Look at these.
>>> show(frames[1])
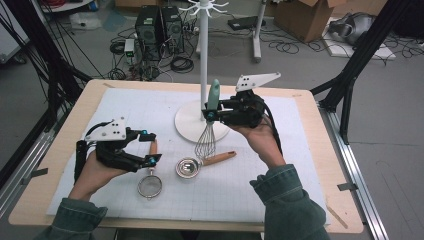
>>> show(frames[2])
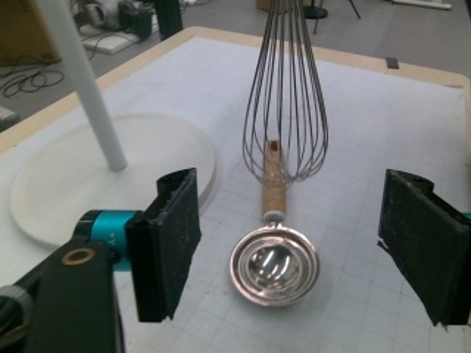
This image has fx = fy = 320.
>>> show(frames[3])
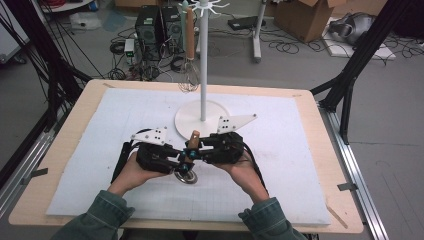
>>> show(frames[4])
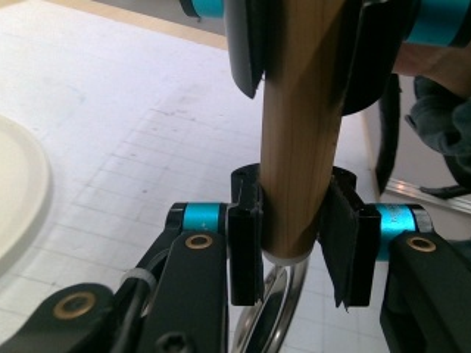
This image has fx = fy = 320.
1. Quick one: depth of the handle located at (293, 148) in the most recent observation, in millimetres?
82 mm.
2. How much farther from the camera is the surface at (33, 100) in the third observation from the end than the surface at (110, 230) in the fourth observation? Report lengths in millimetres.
1489 mm.
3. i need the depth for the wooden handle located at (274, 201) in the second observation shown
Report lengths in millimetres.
297 mm.
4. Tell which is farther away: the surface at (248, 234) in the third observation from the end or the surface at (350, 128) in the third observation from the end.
The surface at (350, 128) in the third observation from the end.
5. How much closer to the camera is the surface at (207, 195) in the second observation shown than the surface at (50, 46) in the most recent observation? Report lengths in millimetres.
66 mm.
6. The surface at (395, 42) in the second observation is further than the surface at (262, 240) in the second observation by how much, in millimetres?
1981 mm.
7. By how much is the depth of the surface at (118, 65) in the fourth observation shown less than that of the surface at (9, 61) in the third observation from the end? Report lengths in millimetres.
1648 mm.
